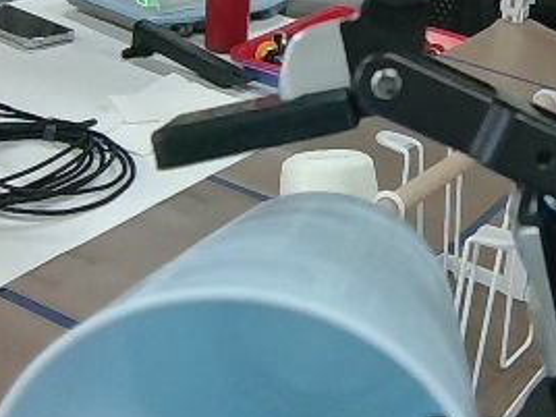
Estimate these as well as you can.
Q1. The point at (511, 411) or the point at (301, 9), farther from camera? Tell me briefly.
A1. It's the point at (301, 9).

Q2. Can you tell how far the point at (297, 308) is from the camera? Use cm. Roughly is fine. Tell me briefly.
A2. I'd estimate 14 centimeters.

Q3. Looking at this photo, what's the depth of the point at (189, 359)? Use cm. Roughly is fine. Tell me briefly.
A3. It's about 20 centimeters away.

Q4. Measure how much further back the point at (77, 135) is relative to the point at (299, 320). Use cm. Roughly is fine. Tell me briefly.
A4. About 91 centimeters further away.

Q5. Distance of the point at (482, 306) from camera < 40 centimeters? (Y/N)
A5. N

